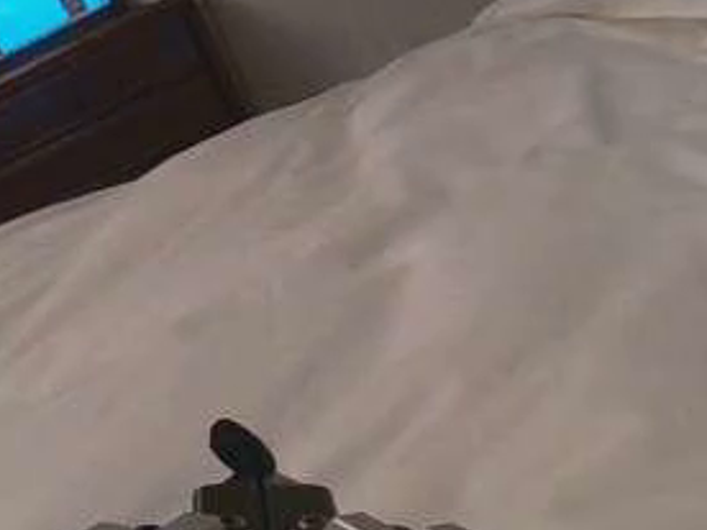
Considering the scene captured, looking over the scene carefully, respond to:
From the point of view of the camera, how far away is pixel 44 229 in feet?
3.705

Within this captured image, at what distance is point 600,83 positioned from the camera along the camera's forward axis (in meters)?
0.599

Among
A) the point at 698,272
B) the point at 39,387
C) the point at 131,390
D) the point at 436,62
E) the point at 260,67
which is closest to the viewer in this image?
the point at 698,272

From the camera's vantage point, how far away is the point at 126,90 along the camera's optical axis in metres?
2.765

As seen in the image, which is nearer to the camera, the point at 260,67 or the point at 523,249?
the point at 523,249

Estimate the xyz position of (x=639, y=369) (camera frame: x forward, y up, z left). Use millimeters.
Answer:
(315, -32, -84)

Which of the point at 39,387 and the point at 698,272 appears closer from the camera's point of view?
the point at 698,272

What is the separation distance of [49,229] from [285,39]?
225.9cm

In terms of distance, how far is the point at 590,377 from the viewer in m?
0.322

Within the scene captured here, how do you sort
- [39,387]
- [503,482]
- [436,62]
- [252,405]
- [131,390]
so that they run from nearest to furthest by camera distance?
[503,482] < [252,405] < [131,390] < [39,387] < [436,62]

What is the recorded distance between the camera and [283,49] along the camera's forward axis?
10.724 ft

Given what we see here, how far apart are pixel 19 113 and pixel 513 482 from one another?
8.887 ft

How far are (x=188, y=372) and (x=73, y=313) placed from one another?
251mm

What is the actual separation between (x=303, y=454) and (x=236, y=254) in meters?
0.274

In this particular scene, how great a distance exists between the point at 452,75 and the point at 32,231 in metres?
0.575

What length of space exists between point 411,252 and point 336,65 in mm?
2871

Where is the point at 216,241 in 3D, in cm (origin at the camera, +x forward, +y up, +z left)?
(67.7, 1.6, 9.4)

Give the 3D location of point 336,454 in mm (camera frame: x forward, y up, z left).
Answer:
(345, -65, 6)

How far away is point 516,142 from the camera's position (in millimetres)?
566

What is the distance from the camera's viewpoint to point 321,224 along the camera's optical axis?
0.587 m

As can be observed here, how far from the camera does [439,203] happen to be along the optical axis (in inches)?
20.86

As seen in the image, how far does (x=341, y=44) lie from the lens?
3.276 meters

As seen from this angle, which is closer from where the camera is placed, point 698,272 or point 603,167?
point 698,272
